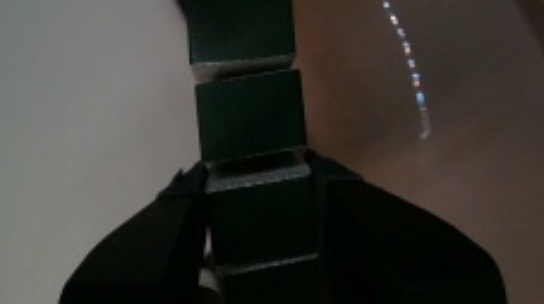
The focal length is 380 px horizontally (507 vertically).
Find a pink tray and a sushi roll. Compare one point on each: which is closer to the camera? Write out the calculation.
Pink tray: at (422, 17), depth ≈ 20.7 cm
Sushi roll: at (250, 113), depth ≈ 11.9 cm
Comparison: 11.9 < 20.7
Answer: sushi roll
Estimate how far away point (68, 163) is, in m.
0.270
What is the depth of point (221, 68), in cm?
12.0
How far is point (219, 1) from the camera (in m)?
0.118
